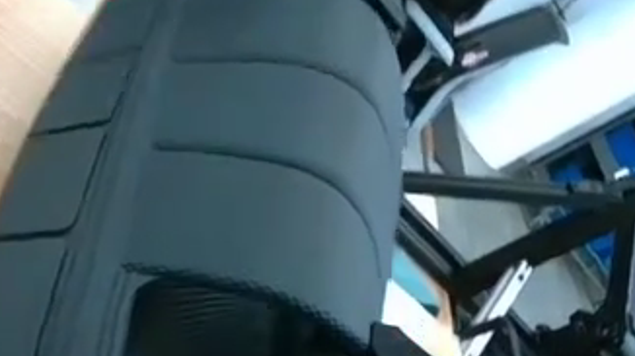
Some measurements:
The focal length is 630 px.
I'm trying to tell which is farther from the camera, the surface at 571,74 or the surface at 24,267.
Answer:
surface at 571,74
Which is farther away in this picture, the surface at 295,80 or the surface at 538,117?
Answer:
surface at 538,117
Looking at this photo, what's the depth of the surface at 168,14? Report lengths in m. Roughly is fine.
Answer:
0.14
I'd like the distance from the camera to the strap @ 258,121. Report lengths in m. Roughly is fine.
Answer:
0.12
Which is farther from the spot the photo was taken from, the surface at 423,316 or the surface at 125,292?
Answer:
surface at 423,316
